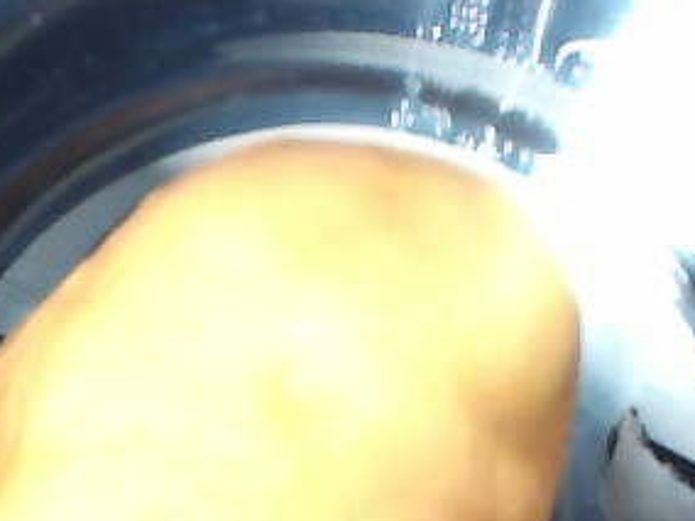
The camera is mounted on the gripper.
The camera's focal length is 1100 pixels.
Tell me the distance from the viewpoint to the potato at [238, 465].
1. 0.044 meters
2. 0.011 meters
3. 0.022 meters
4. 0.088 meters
4

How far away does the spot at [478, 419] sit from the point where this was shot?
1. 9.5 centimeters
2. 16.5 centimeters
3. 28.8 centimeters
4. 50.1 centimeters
1

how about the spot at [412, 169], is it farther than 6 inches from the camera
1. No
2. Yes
1

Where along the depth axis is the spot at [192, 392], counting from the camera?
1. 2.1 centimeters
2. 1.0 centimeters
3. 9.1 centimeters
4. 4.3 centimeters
3

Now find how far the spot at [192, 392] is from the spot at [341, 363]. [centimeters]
1.3 centimeters

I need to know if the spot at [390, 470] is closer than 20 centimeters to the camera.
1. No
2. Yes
2

